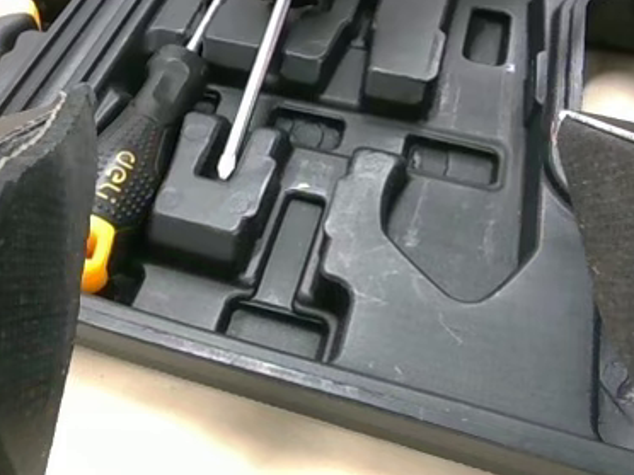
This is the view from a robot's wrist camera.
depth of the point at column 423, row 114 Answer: It's about 21.3 centimetres away.
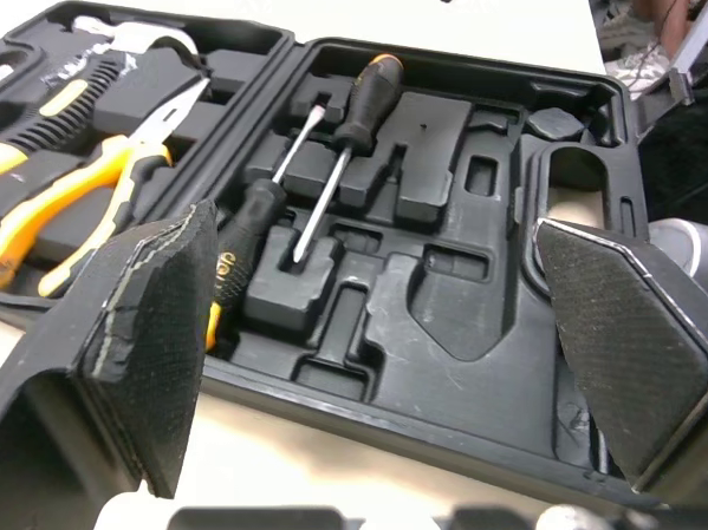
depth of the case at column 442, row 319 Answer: It's about 18.7 centimetres away.
